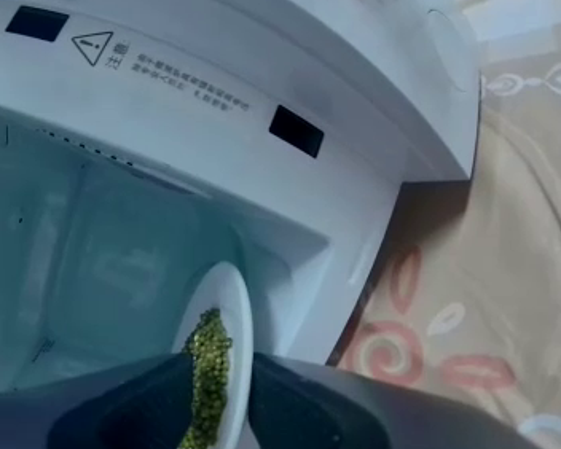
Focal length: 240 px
6 cm — is the spot at pixel [263, 344] closer than that to the camera? True or false?

False

Who is nearer to the camera, the spot at pixel [333, 123] or the spot at pixel [47, 263]?

The spot at pixel [333, 123], I think.

need distance the spot at pixel [396, 382] to the spot at pixel [333, 123]

Around 11.5 cm.

Please tell me the depth of the spot at pixel [356, 160] as seen from the camera.

I'd say 10.4 cm.

what depth is the spot at pixel [396, 382] at

9.8 cm, roughly.

Camera distance of the spot at pixel [321, 214]?

Approximately 9.7 cm.

